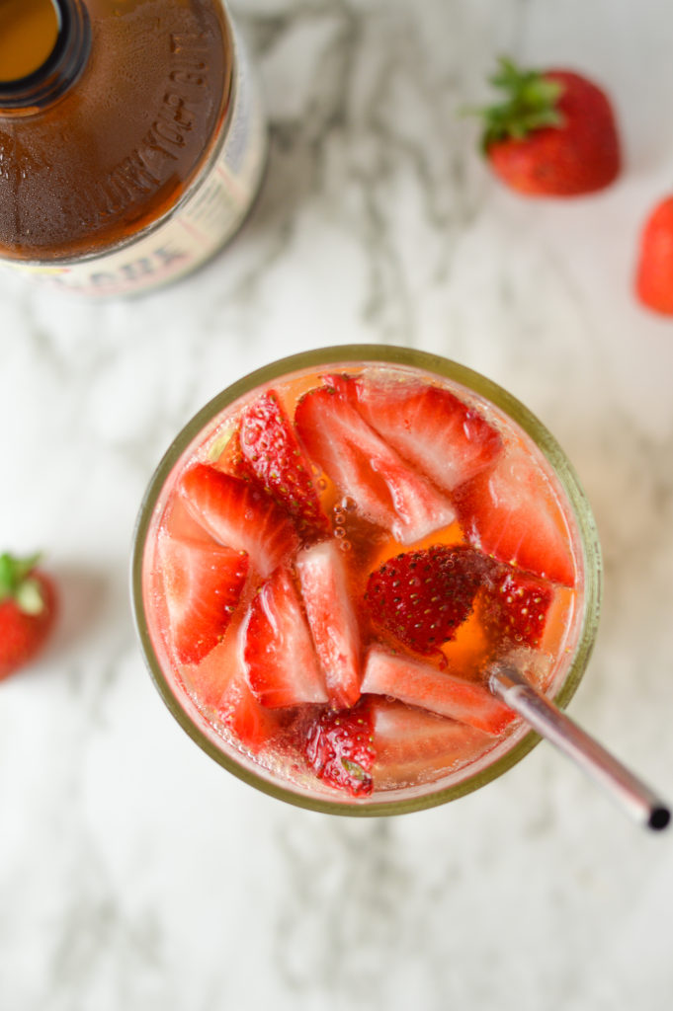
Determine the physical width of the whole strawberry near x=550, y=132. Answer in cm. Roughly is fine. -> Something like 3 cm.
From this photo, how wide is the pink drink in glass, in cm? Roughly is fine. -> About 8 cm.
How far does the camera sit from the stainless steel straw near x=578, y=746, in cm? Roughly is fine. -> Roughly 22 cm.
Quick question, how long is the sliced strawberry near x=332, y=619, in cm? Roughly is fine. -> I'd put the sliced strawberry near x=332, y=619 at 3 cm.
Edge to edge, how wide is the glass rim, in cm? Roughly is fine. -> Best guess: 9 cm.
